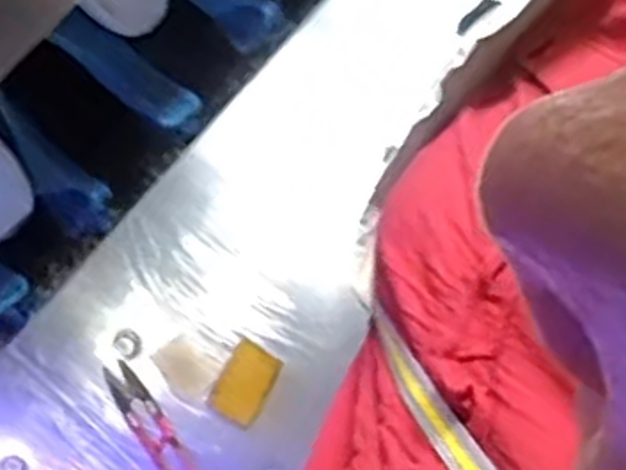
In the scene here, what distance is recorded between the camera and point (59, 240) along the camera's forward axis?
0.852m

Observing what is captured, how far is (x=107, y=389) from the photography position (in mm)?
726

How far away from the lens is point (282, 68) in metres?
0.772

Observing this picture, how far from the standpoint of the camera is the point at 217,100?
2.953 feet

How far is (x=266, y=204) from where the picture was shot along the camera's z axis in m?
0.750

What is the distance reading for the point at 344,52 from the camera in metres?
0.776

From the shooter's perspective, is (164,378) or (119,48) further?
(119,48)

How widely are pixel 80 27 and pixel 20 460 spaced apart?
32.4 cm

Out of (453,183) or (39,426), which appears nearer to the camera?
(453,183)

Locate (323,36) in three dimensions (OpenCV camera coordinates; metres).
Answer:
(0.008, -0.150, 0.775)

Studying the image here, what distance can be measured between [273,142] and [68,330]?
197mm

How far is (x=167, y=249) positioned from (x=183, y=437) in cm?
13.0

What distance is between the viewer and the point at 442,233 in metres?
0.323

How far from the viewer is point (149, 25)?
80.5 cm

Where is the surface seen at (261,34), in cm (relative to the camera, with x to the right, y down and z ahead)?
(-4.1, -15.8, 81.0)

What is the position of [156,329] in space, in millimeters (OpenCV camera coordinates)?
(-109, 65, 726)

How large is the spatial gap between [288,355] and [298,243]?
8.0cm

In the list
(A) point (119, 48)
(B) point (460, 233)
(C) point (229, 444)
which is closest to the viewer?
(B) point (460, 233)

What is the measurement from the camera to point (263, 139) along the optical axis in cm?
75.2

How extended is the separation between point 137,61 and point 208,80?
0.104 meters

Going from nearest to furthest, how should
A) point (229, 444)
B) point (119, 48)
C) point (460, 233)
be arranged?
point (460, 233) < point (229, 444) < point (119, 48)

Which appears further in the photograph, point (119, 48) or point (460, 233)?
point (119, 48)

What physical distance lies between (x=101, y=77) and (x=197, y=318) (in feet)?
0.682
